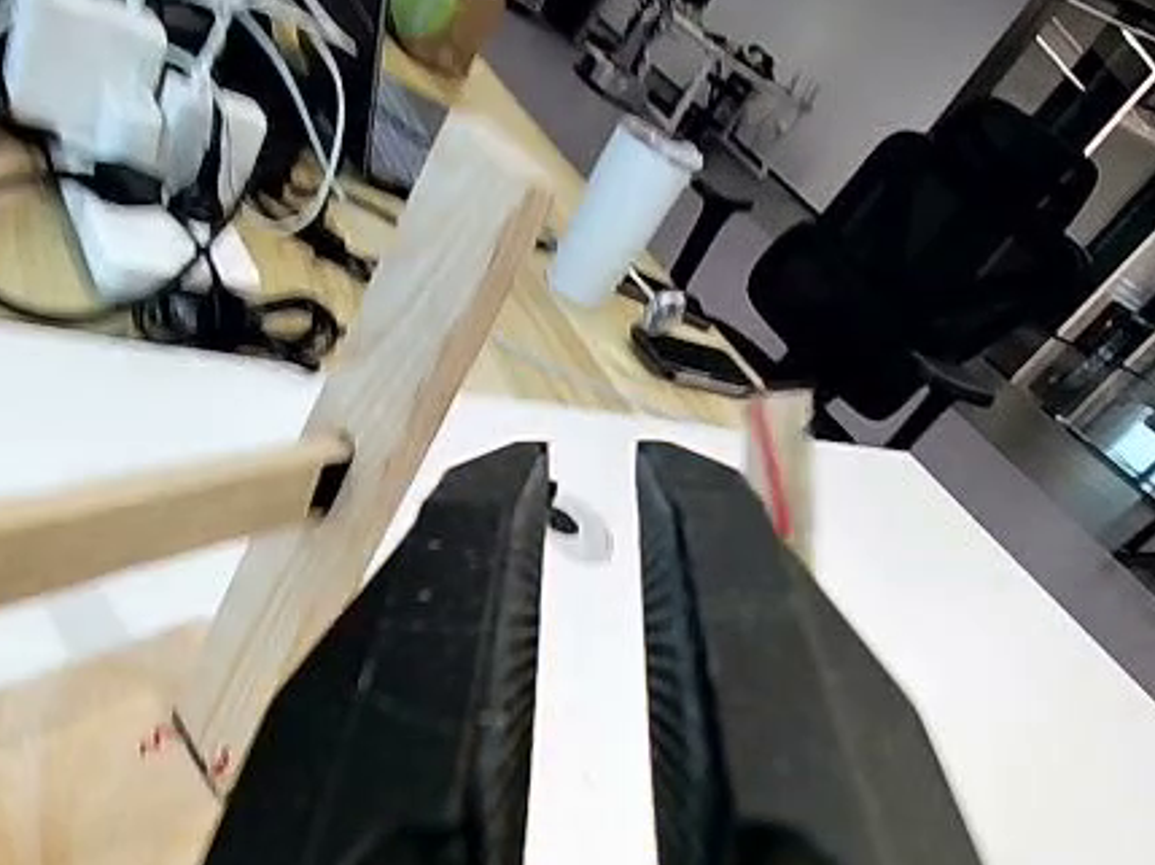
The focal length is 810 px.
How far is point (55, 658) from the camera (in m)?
0.310
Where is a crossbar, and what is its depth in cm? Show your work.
Position in the image: (92, 532)
Endpoints: (86, 482), (103, 575)
Apparent size = √((103 - 86)² + (575 - 482)²) = 95 px
True size ≈ 2.4 cm
Depth = focal length · true size / apparent size = 810 · 2.4 / 95 = 20.5 cm
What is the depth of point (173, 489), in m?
0.209
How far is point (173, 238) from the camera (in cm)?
51.9
